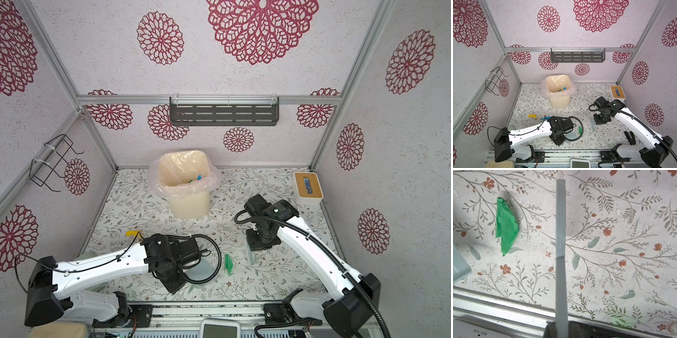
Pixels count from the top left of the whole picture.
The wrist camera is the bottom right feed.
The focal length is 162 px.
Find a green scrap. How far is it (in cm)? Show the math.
Position in the image: (506, 227)
Edge pixels: (506, 254), (508, 205)
Apparent size = √((508 - 506)² + (254 - 205)²) = 49 px
Real size ≈ 7.2 cm
Depth = focal length · real size / apparent size = 162 · 7.2 / 49 = 23.8 cm
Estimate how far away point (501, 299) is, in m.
0.303
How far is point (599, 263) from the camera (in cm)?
26.5
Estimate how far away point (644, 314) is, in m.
0.289
